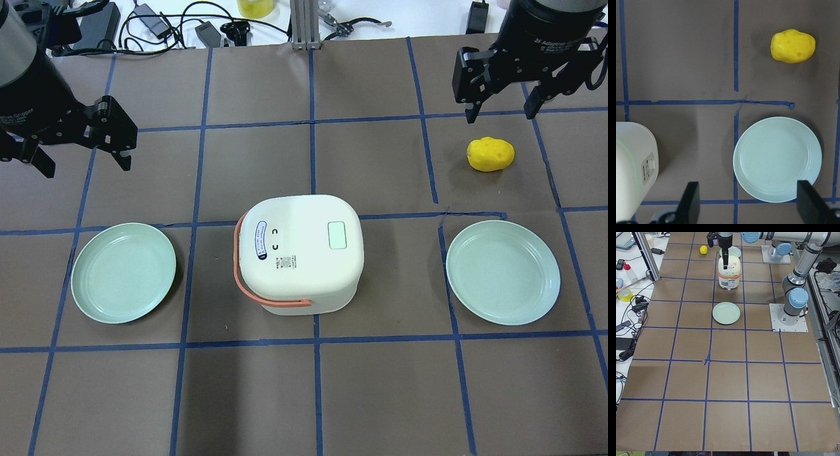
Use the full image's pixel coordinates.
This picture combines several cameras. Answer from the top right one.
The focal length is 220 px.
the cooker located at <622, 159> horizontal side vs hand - Left
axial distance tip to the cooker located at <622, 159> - 165mm
